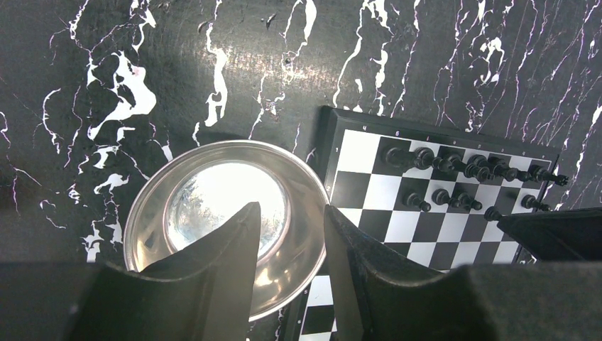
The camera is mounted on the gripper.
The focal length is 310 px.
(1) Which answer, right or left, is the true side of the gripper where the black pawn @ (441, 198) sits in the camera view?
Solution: right
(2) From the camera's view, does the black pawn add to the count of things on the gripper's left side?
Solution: no
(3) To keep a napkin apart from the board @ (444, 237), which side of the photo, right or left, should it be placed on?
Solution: left
